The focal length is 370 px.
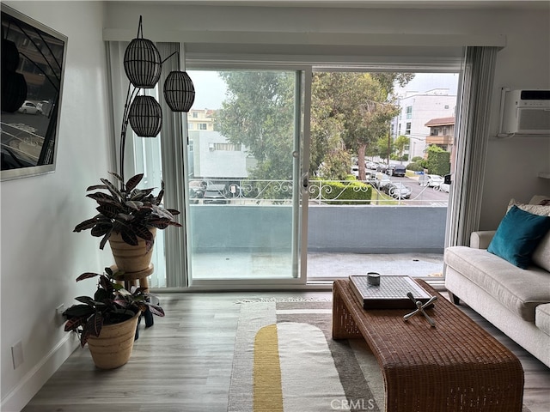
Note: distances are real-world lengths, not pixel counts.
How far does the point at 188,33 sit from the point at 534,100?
2.94 meters

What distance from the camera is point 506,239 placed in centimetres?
277

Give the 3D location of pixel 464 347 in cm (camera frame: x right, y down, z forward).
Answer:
(84, 63, 164)

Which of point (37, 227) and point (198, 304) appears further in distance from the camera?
point (198, 304)

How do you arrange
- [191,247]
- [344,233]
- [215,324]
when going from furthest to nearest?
[344,233] > [191,247] > [215,324]

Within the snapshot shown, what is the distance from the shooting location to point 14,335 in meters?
1.88

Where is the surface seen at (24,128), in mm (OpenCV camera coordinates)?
(-1265, -393, 1870)

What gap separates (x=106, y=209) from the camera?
232cm

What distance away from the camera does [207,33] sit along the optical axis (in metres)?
2.97

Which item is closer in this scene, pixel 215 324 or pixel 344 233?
pixel 215 324

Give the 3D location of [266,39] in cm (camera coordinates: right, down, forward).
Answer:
(-7, -135, 301)

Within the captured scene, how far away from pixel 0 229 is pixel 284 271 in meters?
2.33

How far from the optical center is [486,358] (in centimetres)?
156

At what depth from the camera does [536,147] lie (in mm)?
3379

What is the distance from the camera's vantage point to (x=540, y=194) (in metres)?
3.46

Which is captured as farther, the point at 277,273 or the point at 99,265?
the point at 277,273

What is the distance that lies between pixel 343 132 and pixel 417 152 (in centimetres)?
104

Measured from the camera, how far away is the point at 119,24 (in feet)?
10.1

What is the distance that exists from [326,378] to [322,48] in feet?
8.44

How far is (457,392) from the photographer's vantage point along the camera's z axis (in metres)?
1.51

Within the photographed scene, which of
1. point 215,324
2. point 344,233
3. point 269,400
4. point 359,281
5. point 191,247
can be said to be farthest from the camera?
point 344,233

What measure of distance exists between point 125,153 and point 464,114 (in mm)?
2959

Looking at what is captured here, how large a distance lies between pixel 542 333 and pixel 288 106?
96.3 inches
